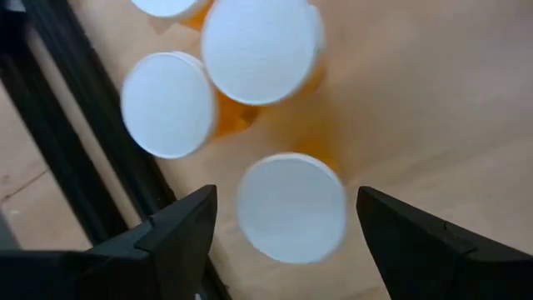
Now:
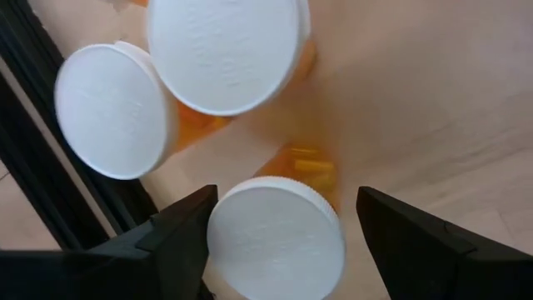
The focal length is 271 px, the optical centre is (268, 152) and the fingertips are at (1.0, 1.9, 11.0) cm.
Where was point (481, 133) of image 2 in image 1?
[467, 132]
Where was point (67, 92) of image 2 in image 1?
[133, 88]
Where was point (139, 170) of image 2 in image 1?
[184, 151]
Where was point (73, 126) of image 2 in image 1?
[135, 114]
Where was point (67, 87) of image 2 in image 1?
[134, 84]
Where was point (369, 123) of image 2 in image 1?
[369, 126]
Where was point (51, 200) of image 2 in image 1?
[85, 193]
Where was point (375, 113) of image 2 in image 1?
[374, 117]
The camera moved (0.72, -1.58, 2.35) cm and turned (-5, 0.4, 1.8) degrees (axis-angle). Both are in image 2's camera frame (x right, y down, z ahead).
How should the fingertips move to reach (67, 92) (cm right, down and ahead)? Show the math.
In image 1: (133, 88)
Lens distortion: small
Corrected for the turn = (133, 88) rotated by (5, -0.4, -1.8) degrees = (125, 67)
Shift in x = 125 - 67 = 58 px
Pixels from centre = 125 - 268 = -143 px
Depth = (focal length * move right - pixels from centre * move ahead) / shift = (271 * 0.72 - (-143) * 2.35) / 58 = (195.12 - (-336.05)) / 58 = 531.17 / 58 = 9.2 cm
Right of the camera = (x - centre x) * depth / focal length = (67 - 268) * 9.2 / 271 = -6.8 cm
Down from the camera = (y - centre y) * depth / focal length = (92 - 152) * 9.2 / 271 = -2.0 cm
From the fingertips = (right, down, depth) - fingertips = (-6.8, -2.0, 9.2) - (1.0, 1.9, 11.0) = (-7.8, -3.9, -1.8) cm
If I closed now, would that point be between the fingertips? no
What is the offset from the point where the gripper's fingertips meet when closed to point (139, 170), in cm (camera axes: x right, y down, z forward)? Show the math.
In image 1: (184, 151)
Lens distortion: small
Corrected for the turn = (184, 151) rotated by (5, -0.4, -1.8) degrees = (181, 130)
Shift in x = 181 - 139 = 42 px
Pixels from centre = 181 - 268 = -87 px
Depth = (focal length * move right - pixels from centre * move ahead) / shift = (271 * 0.72 - (-87) * 2.35) / 42 = (195.12 - (-204.45)) / 42 = 399.57 / 42 = 9.5 cm
Right of the camera = (x - centre x) * depth / focal length = (139 - 268) * 9.5 / 271 = -4.5 cm
Down from the camera = (y - centre y) * depth / focal length = (170 - 152) * 9.5 / 271 = 0.6 cm
From the fingertips = (right, down, depth) - fingertips = (-4.5, 0.6, 9.5) - (1.0, 1.9, 11.0) = (-5.5, -1.3, -1.5) cm
If I closed now, would that point be between the fingertips? no
